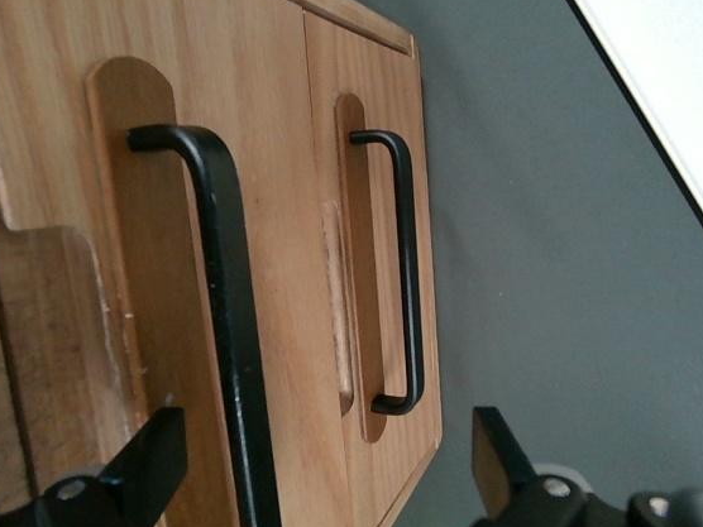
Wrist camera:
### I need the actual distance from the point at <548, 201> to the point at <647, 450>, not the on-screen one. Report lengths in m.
Around 0.199 m, point to point.

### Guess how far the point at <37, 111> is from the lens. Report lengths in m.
Somewhere near 0.123 m.

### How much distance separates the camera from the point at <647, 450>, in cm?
Roughly 36.0 cm.

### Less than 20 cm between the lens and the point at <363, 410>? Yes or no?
No

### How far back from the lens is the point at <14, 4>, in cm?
I'd estimate 11.7 cm.

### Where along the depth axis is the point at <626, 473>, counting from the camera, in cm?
The point at <626, 473> sits about 37.1 cm away.

